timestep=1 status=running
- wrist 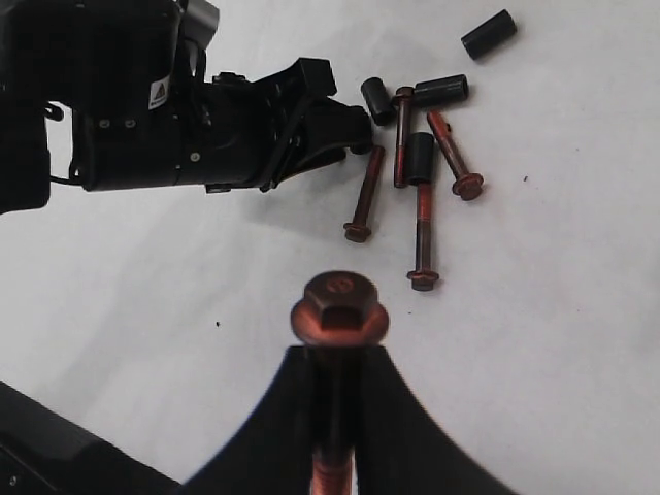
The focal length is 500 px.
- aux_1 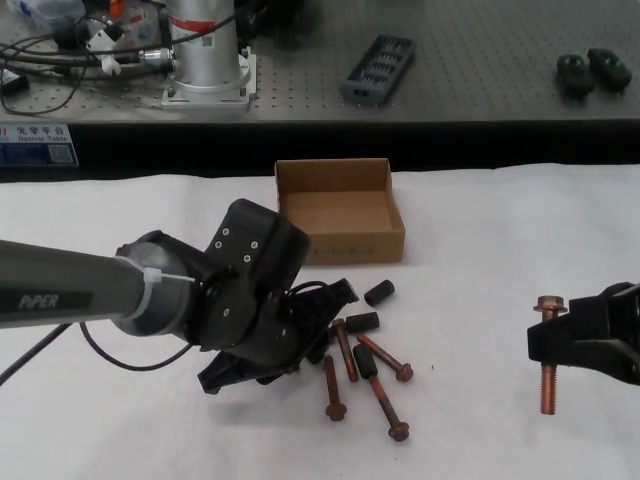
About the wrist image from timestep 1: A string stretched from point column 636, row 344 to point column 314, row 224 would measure 0.22 m.
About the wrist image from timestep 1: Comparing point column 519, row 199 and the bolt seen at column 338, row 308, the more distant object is point column 519, row 199.
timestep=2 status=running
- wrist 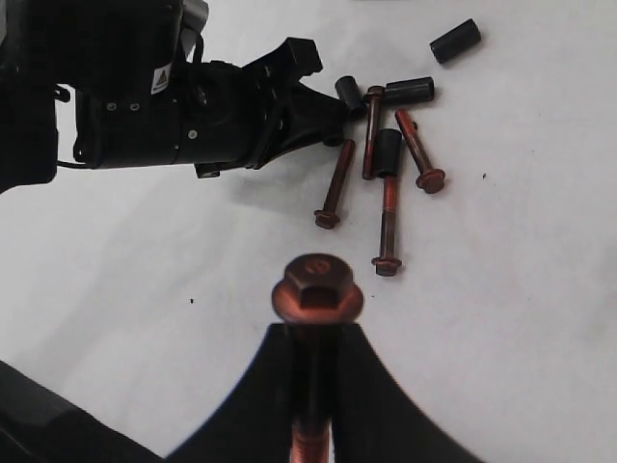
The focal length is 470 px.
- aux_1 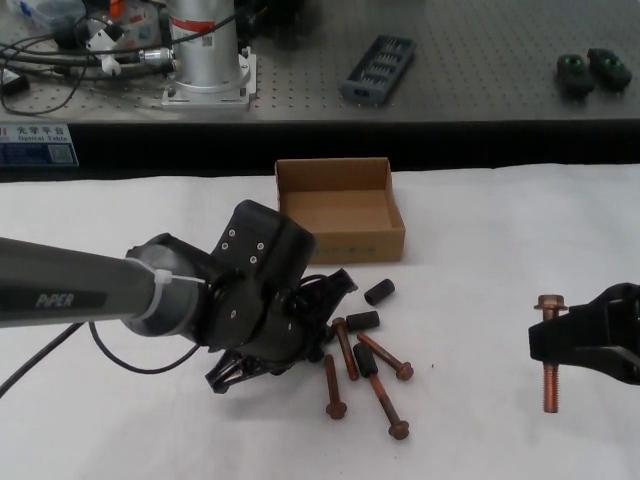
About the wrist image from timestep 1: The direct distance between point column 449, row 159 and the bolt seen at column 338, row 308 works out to 0.26 m.
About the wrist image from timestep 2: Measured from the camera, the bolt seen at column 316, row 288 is 0.10 m away.
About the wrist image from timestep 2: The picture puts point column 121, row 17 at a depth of 0.21 m.
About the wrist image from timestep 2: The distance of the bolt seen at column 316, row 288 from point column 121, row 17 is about 0.18 m.
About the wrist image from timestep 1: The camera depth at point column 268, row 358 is 0.37 m.
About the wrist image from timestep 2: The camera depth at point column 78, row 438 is 0.41 m.
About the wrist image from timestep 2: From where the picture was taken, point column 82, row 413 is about 0.42 m away.
